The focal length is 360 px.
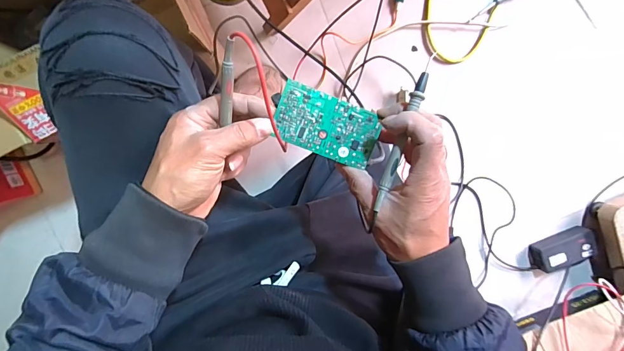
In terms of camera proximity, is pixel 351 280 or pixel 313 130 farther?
pixel 351 280

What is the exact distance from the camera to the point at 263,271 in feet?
1.40

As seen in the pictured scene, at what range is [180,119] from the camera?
318mm

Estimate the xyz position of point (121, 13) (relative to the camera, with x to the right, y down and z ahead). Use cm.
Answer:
(-16.4, -14.0, 31.1)

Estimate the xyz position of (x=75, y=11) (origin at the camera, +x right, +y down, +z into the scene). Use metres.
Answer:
(-0.201, -0.140, 0.307)

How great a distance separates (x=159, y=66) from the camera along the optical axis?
32.7 centimetres

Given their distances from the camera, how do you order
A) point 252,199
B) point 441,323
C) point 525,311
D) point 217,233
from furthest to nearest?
point 525,311, point 252,199, point 217,233, point 441,323

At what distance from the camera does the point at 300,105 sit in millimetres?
337

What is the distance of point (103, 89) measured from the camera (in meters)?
0.31

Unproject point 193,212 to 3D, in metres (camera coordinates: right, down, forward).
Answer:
(-0.106, 0.033, 0.322)

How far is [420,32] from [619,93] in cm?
67.4

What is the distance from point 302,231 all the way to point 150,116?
0.23 m

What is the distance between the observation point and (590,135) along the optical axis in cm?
102.4

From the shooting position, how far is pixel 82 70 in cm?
30.0

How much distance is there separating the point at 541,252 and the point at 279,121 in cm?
86.1

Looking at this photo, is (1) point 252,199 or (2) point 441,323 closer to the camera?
(2) point 441,323

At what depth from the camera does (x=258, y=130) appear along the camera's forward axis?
32.8 cm

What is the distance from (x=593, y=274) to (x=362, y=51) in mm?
839

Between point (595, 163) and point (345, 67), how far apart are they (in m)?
0.73

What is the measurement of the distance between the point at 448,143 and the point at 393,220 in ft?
2.10

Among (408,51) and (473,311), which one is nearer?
(473,311)

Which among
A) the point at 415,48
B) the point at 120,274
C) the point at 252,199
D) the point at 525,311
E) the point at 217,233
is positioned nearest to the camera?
the point at 120,274

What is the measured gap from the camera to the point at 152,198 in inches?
11.36
